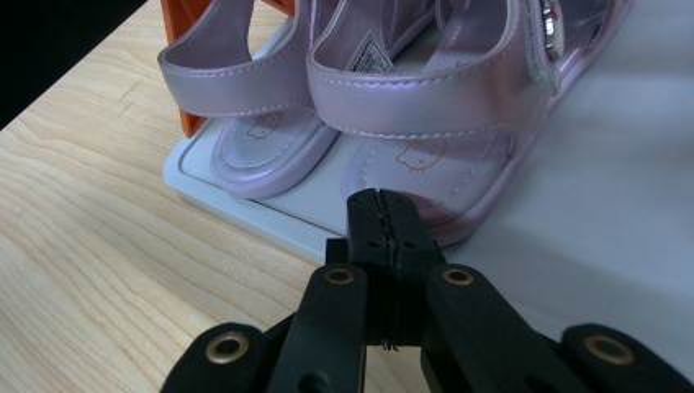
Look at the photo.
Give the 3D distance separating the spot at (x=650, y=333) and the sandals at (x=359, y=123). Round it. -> About 3 in
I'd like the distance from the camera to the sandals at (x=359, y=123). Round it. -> About 4 in
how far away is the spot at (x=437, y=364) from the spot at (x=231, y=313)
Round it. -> About 4 in
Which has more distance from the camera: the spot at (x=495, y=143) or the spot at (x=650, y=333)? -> The spot at (x=495, y=143)
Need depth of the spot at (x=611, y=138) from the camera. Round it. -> About 5 in
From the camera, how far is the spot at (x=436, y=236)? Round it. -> About 4 in
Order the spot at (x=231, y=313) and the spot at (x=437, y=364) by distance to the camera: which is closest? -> The spot at (x=437, y=364)
